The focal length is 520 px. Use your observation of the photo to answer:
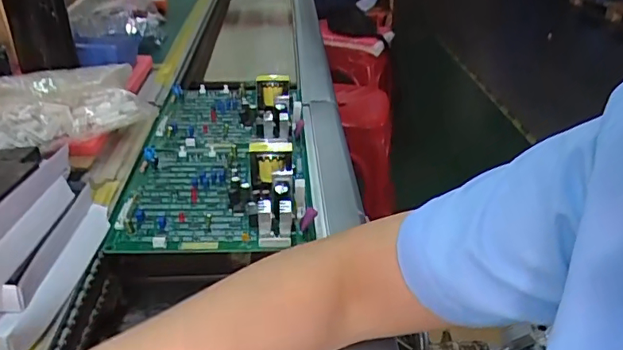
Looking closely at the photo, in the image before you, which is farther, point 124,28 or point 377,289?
point 124,28

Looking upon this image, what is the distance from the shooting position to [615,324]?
0.705 feet

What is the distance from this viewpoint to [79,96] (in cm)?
58.0

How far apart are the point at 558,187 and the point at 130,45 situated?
2.185ft

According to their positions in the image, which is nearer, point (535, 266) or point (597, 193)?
point (597, 193)

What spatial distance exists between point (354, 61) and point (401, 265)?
1.815m

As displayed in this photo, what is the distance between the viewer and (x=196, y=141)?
2.072 ft

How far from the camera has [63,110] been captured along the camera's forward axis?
565 mm

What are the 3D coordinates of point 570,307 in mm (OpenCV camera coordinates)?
(111, 57, 224)

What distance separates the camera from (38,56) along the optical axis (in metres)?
0.608

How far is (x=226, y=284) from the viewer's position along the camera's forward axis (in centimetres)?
31.8

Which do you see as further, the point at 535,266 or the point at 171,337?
the point at 171,337

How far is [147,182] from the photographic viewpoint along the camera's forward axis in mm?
550

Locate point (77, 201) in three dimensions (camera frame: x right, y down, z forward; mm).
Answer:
(-209, 24, 464)

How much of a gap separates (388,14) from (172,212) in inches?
92.44

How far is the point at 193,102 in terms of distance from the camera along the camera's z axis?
2.403 feet

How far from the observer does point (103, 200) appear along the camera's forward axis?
51.1 centimetres

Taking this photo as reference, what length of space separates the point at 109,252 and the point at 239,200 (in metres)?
0.127

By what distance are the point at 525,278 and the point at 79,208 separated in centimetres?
37.9

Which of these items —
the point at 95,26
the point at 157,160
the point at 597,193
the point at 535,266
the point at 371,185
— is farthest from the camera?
the point at 371,185

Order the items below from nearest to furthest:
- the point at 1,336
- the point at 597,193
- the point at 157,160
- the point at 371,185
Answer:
the point at 597,193, the point at 1,336, the point at 157,160, the point at 371,185

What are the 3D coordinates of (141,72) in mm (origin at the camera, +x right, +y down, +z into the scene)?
(-263, -158, 804)
